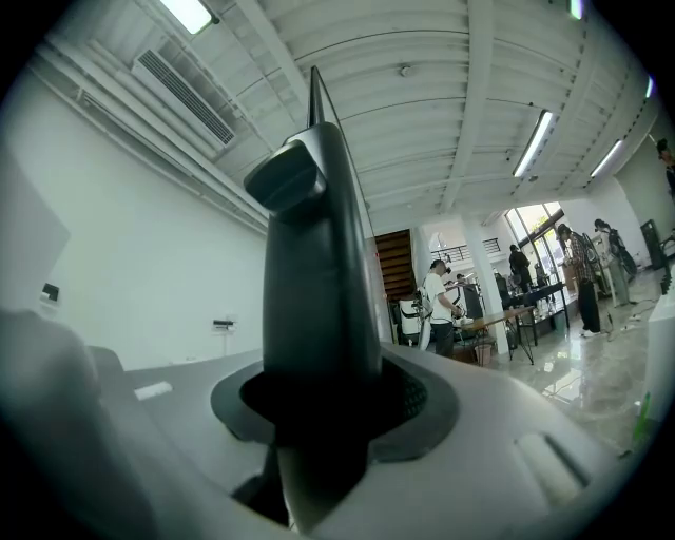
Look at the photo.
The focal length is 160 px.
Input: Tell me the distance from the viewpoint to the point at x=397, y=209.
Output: Roughly 108.4 inches from the viewpoint.
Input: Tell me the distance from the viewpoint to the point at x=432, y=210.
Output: Roughly 103.2 inches from the viewpoint.
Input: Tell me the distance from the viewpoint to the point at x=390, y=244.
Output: Roughly 138.0 inches from the viewpoint.
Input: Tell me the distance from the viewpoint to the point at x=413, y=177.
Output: Roughly 79.1 inches from the viewpoint.
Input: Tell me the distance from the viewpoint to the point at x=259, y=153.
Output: Roughly 58.2 inches from the viewpoint.
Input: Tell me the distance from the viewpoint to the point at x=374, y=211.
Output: Roughly 109.0 inches from the viewpoint.
